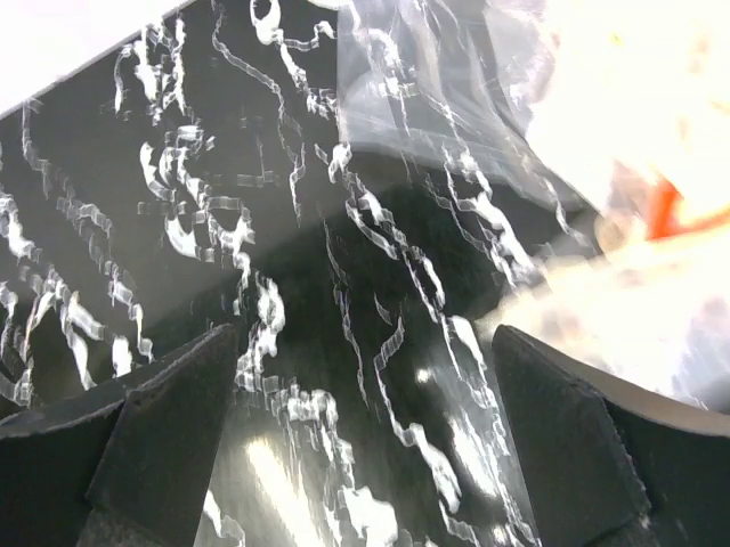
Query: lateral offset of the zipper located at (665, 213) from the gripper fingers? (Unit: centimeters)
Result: Roughly 15.3 cm to the right.
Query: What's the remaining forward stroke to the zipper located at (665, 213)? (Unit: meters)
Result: Estimated 0.088 m.
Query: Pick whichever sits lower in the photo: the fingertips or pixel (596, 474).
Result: In the photo, pixel (596, 474) appears lower than the fingertips.
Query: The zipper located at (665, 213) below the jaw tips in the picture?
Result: No.
